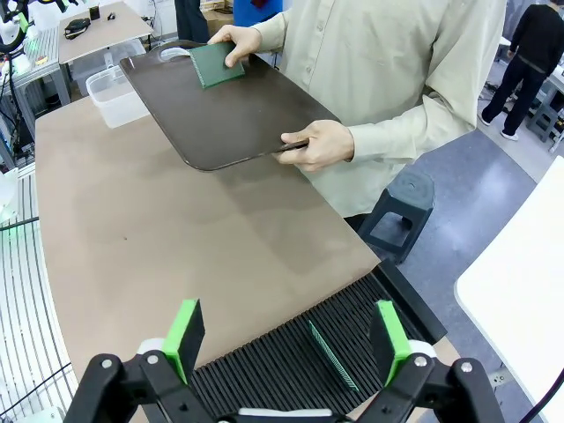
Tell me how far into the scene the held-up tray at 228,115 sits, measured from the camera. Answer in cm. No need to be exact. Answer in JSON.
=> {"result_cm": 54}
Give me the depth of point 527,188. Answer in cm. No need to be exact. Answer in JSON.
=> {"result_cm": 220}
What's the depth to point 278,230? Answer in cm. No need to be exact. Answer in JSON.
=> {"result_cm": 62}
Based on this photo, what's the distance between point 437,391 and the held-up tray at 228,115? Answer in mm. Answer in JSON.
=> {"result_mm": 538}
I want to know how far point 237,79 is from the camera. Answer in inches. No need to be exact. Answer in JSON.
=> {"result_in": 24}
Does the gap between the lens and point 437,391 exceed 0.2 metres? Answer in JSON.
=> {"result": false}
